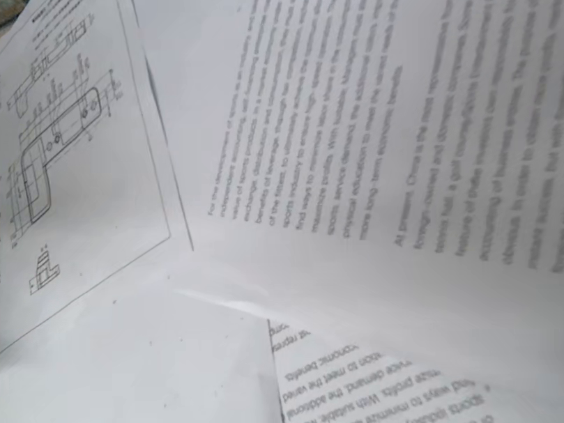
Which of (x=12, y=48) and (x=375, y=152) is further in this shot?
(x=12, y=48)

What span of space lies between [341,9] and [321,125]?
0.045 metres

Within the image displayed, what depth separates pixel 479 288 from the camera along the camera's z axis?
14.4 centimetres

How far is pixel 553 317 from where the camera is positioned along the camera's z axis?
0.436ft

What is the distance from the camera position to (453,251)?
0.494ft

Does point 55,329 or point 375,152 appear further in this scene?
point 55,329

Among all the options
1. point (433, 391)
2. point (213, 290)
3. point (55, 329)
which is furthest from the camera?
point (55, 329)

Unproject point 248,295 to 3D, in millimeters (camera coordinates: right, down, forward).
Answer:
(-14, 32, 185)

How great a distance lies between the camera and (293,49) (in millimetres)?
201

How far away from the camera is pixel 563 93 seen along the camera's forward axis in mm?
146

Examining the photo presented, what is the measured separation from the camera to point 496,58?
0.519 feet

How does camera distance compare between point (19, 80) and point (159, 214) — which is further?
point (19, 80)

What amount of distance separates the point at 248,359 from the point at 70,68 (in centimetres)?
20.7

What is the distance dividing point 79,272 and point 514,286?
203 mm

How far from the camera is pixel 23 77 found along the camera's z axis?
0.313m

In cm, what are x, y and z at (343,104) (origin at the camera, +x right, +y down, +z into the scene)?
(2.3, -3.7, 18.2)

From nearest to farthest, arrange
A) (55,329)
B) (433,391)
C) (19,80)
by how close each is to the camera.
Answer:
(433,391) < (55,329) < (19,80)

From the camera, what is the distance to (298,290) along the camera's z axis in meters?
0.175

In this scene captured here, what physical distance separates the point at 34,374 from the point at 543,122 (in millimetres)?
258

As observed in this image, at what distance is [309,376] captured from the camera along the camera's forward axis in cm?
16.5

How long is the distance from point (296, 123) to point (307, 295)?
0.212 ft

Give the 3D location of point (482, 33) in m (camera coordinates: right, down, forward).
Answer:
(0.065, -0.054, 0.162)

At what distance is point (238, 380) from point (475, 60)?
0.444 ft
